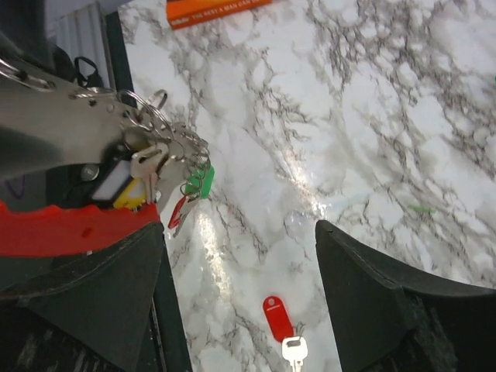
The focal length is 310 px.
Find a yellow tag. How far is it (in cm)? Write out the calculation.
Position in the image: (132, 198)
Opposite edges: (123, 207), (143, 184)
Span in pixels = sqrt((143 - 123)**2 + (207 - 184)**2) = 30 px
Actual span ~ 1.8 cm
Depth = focal length * actual span / span in pixels = 310 * 1.8 / 30 = 18.6 cm
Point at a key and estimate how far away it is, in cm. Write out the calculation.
Position in the image: (295, 349)
Opposite edges: (282, 354), (307, 354)
Span in pixels = 307 - 282 = 25 px
Actual span ~ 2.5 cm
Depth = focal length * actual span / span in pixels = 310 * 2.5 / 25 = 31.0 cm
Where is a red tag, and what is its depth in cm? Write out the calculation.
Position in the image: (274, 310)
Opposite edges: (269, 297), (285, 337)
Span in pixels = sqrt((285 - 269)**2 + (337 - 297)**2) = 43 px
Actual span ~ 4.3 cm
Depth = focal length * actual span / span in pixels = 310 * 4.3 / 43 = 31.0 cm
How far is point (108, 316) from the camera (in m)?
0.090
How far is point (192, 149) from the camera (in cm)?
18.9
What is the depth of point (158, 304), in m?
0.357
